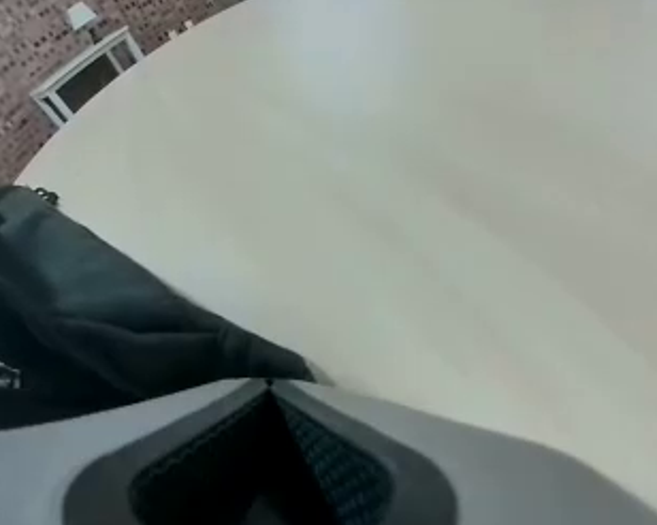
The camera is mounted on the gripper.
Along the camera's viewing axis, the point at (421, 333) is 138 millimeters out.
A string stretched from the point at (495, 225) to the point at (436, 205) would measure 32 millimeters.
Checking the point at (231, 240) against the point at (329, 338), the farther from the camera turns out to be the point at (231, 240).
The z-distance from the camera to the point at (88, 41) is 1861 millimeters.
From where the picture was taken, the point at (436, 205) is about 170 millimeters away.
